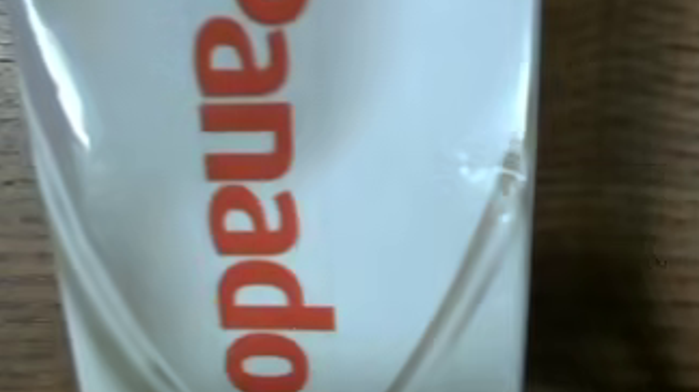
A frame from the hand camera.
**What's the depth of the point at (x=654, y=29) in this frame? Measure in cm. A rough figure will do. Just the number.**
8

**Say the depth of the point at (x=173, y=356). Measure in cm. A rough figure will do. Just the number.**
7

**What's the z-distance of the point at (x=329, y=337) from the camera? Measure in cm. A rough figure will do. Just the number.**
7

